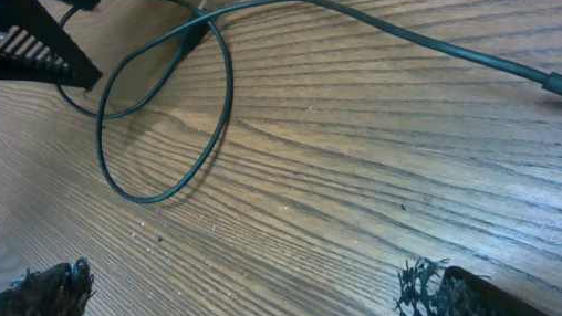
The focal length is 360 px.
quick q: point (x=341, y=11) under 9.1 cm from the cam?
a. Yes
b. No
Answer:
b
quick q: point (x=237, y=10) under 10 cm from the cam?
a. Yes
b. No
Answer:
b
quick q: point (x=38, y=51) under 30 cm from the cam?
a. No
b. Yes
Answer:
b
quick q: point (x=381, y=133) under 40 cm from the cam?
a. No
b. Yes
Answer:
b
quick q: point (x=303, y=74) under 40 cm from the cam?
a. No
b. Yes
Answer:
b
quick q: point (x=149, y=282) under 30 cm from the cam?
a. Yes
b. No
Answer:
a
